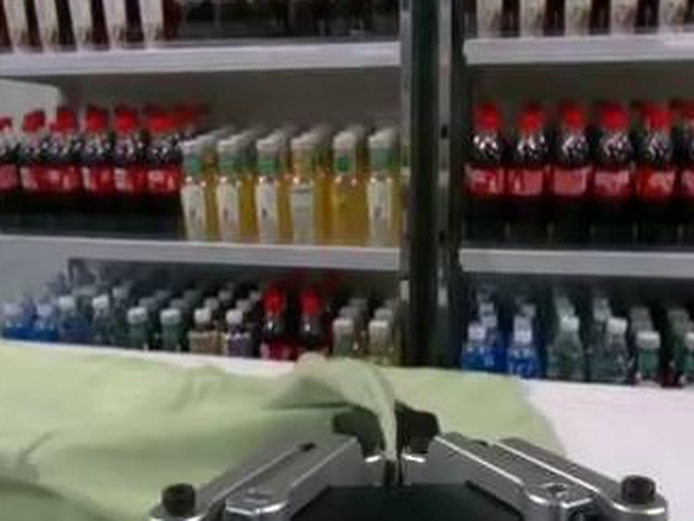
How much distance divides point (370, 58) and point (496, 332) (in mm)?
542

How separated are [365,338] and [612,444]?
0.909 meters

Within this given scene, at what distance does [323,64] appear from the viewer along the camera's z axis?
4.014ft

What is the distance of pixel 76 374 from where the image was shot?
1.838 feet

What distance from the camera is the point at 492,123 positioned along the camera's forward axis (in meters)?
1.193

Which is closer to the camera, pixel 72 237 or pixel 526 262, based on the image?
pixel 526 262

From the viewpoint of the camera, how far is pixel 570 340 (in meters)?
1.206

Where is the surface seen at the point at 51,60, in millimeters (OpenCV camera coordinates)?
(-564, -382, 1356)

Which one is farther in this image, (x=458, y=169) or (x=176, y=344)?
(x=176, y=344)

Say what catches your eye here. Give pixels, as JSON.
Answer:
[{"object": "shirt", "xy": [5, 448]}]

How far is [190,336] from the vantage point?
4.522 feet

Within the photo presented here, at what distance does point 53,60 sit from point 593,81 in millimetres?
1055

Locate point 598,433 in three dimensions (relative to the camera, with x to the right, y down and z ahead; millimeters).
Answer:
(159, 109, 434)

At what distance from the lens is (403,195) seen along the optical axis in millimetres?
1145

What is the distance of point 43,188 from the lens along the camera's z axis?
1.409m

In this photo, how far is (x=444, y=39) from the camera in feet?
3.581

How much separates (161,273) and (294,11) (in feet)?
2.256
